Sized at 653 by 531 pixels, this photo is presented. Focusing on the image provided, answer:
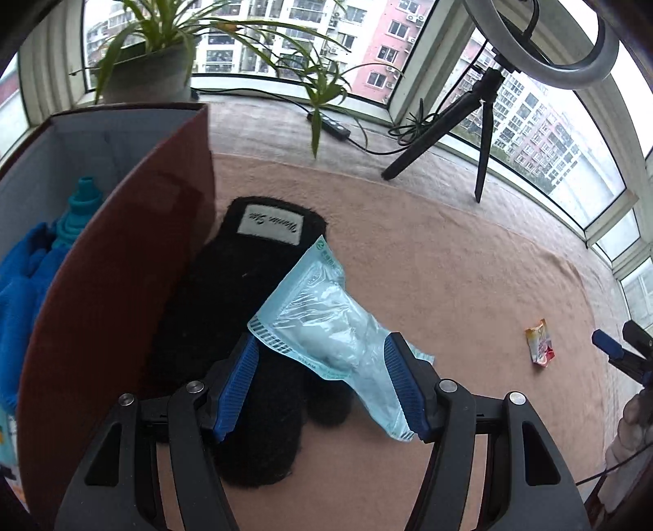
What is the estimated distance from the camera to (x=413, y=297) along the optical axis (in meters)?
0.204

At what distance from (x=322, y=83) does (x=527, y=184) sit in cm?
56.8

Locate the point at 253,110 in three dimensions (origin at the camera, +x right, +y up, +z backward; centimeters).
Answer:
(-10.1, 23.4, -30.2)

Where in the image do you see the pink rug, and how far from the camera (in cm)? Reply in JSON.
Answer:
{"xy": [449, 253], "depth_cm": 24.4}

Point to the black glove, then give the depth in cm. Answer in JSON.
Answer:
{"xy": [245, 294], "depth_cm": 14.2}

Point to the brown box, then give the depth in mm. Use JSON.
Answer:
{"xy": [118, 262], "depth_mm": 77}

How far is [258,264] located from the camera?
15.2cm

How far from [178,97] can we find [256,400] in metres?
0.338

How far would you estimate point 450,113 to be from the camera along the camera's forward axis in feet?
0.736

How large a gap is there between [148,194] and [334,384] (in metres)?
0.142

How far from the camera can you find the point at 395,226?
0.788ft

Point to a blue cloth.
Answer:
[25,294]

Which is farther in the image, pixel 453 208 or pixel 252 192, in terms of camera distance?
pixel 453 208

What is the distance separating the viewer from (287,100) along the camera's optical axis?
330 millimetres

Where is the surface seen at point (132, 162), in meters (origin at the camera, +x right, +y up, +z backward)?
(-0.145, 0.083, -0.137)

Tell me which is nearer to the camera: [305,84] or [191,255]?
[191,255]

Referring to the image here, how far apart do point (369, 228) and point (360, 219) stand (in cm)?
1.3

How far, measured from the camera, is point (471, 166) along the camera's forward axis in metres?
0.401

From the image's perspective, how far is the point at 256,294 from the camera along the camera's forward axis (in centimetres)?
14.5

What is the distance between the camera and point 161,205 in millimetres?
100

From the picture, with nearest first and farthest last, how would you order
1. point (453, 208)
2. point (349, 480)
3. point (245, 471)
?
point (245, 471) < point (349, 480) < point (453, 208)
